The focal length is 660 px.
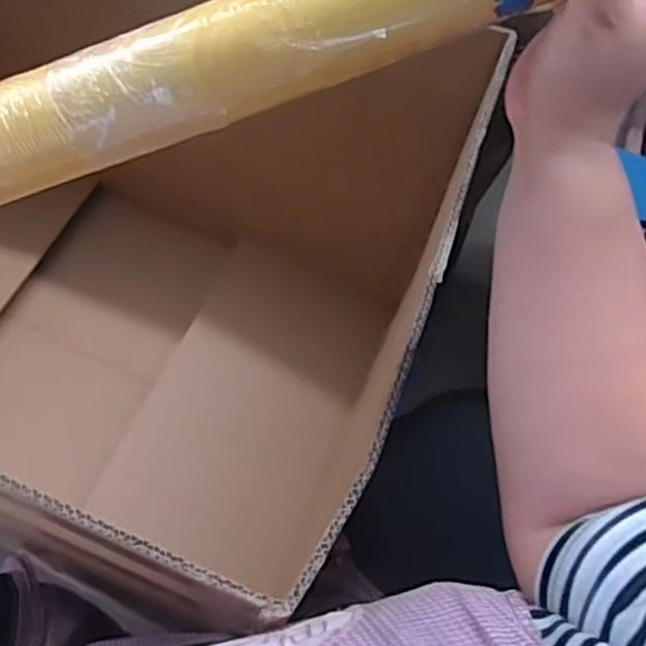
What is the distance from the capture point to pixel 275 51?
1.003ft

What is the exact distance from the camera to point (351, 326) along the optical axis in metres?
1.225

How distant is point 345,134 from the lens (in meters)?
1.148

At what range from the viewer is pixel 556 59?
12.51 inches

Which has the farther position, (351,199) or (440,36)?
(351,199)

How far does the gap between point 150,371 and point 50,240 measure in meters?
0.312

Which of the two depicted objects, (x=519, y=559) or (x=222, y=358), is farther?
(x=222, y=358)

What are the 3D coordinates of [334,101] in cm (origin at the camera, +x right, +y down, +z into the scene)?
(2.0, -38.8, 112.7)

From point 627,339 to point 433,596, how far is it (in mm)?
160

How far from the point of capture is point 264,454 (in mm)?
1110

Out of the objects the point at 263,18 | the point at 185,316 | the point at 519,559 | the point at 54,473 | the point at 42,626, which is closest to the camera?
the point at 263,18

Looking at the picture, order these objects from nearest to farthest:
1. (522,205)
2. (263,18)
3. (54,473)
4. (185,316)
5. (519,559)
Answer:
(263,18)
(522,205)
(519,559)
(54,473)
(185,316)

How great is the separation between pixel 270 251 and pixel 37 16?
56.3 cm

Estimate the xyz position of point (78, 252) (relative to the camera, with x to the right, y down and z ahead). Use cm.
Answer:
(-45.0, -13.0, 117.0)

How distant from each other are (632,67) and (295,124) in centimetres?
89.3

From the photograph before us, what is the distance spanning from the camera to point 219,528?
1.077 metres

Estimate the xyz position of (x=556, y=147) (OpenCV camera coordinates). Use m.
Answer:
(0.116, -0.089, 0.335)

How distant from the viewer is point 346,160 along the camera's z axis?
1.162 meters

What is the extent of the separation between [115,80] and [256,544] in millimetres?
902

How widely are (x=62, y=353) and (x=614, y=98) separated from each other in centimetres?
97.3

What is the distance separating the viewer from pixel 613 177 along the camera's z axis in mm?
343

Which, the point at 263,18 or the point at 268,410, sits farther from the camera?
the point at 268,410

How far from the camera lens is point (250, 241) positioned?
3.842 ft
